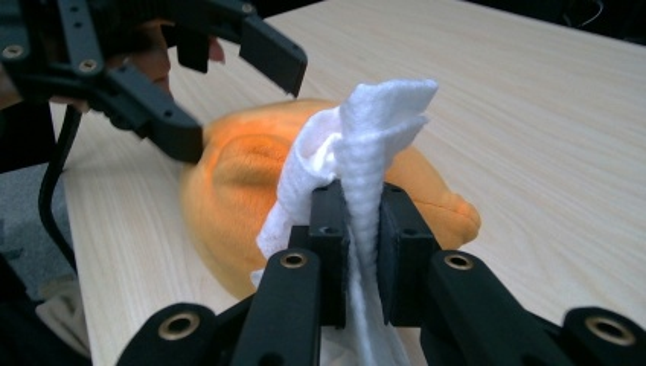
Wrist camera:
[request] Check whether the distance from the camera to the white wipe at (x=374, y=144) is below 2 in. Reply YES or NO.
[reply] NO
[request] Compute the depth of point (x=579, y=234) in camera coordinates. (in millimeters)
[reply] About 212 mm
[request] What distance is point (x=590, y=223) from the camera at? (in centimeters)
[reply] About 21.7 cm
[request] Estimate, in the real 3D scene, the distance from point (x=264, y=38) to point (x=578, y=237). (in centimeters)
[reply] About 22.5 cm
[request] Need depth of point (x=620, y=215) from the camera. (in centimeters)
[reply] About 22.0 cm
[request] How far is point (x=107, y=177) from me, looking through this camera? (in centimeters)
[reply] About 28.8 cm
